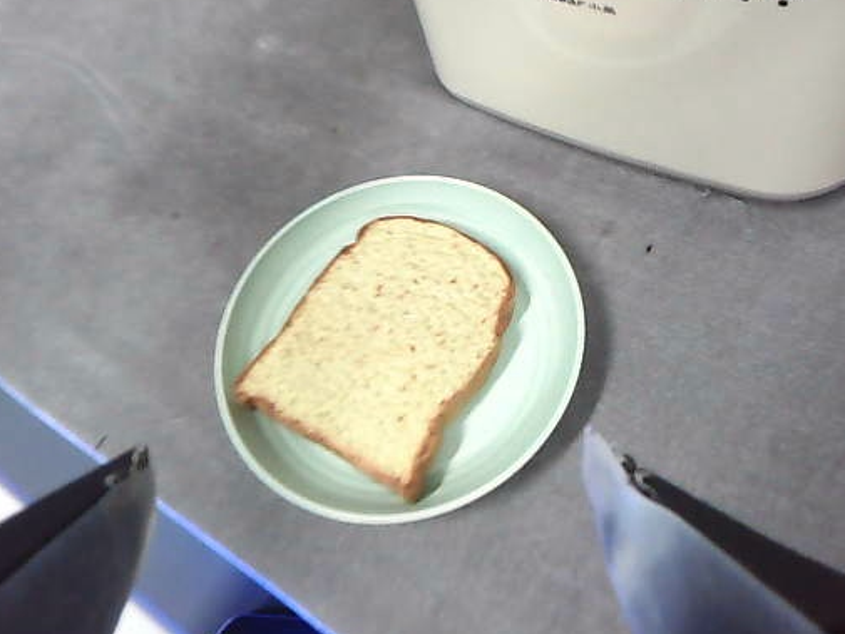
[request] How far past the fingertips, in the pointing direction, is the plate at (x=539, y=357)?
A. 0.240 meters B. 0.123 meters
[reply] A
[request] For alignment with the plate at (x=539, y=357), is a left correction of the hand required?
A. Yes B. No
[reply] B
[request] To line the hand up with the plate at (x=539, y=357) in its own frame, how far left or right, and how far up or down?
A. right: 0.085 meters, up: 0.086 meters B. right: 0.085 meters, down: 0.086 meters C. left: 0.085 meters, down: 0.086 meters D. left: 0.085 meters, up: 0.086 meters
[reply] B
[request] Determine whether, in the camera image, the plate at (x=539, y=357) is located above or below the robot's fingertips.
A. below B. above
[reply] B
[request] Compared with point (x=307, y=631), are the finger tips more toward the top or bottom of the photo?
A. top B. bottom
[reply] A
